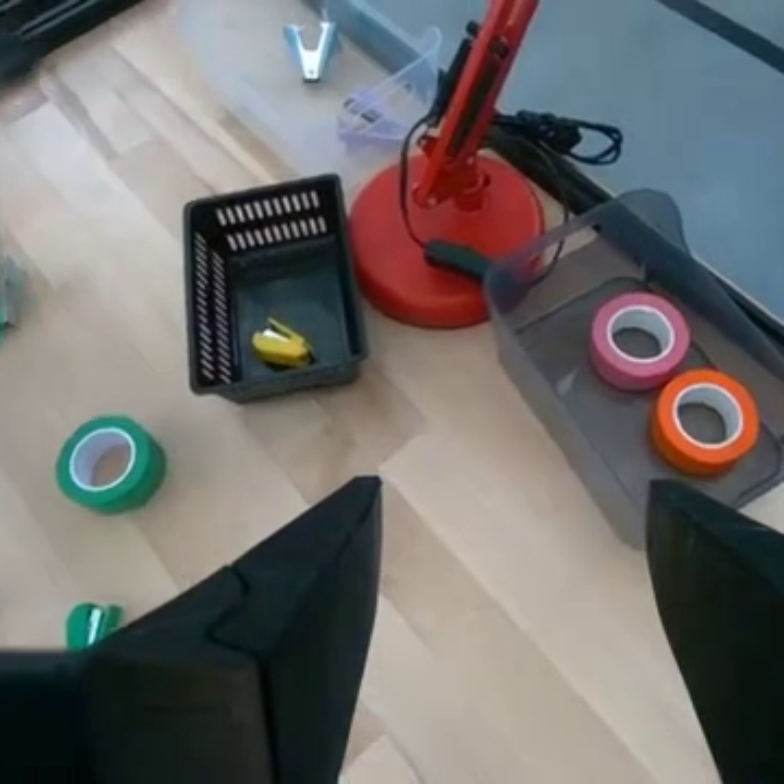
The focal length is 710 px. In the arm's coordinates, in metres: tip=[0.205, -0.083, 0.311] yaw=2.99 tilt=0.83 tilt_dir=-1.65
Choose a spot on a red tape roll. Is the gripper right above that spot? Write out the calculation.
Red tape roll: at (634, 312)
Spot straight below the gripper: (519, 679)
Error right in the image ≈ 0.084 m
Error up in the image ≈ 0.224 m
Image right, in the arm's axes = (cos(yaw), sin(yaw)) = (cos(2.99), sin(2.99)) = (-0.989, 0.151)
Image up, in the arm's axes = (-sin(yaw), cos(yaw)) = (-0.151, -0.989)
Move = error right × image right + error up × image up = 0.084 × (-0.989, 0.151) + 0.224 × (-0.151, -0.989) = (-0.117, -0.209) m
Goal = tip + move = (0.205, -0.083) + (-0.117, -0.209) = (0.088, -0.292) m
Distance to move = √((-0.117)² + (-0.209)²) = 0.240 m
Lined up (within 0.02 m)? 0.240 ≥ 0.02, so no
